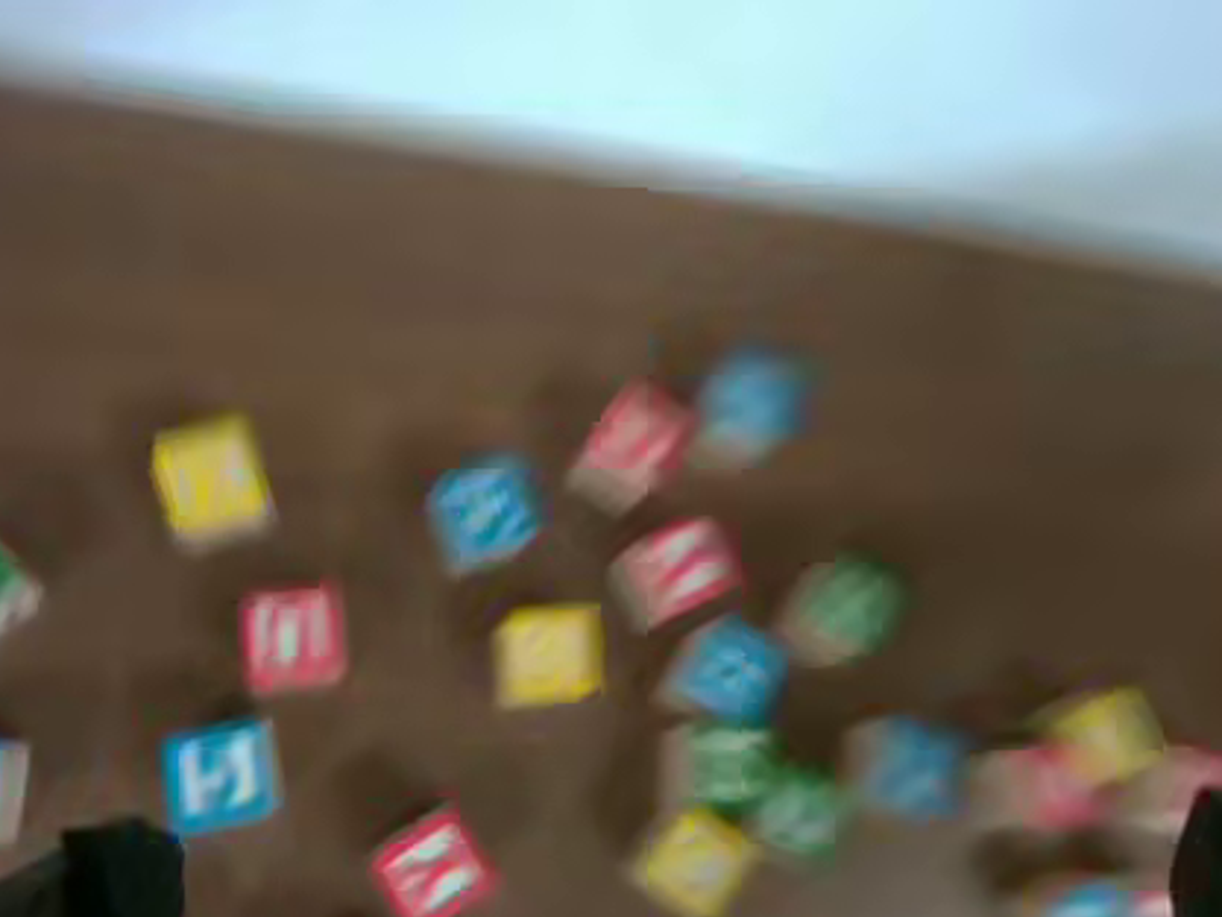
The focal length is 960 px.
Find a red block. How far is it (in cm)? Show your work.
Pixel: (291, 619)
Edges: (245, 644), (344, 633)
Size in pixels = sqrt((344 - 245)**2 + (644 - 633)**2) = 100 px
True size ~ 3.3 cm
Depth = focal length * true size / size in pixels = 960 * 3.3 / 100 = 31.7 cm
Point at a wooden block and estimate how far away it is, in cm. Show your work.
Pixel: (209, 467)
Edges: (162, 497), (258, 468)
Size in pixels = sqrt((258 - 162)**2 + (497 - 468)**2) = 100 px
True size ~ 3.3 cm
Depth = focal length * true size / size in pixels = 960 * 3.3 / 100 = 31.7 cm
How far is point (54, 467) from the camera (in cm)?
34.7
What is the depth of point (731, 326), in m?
0.43
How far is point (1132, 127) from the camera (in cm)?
40.0
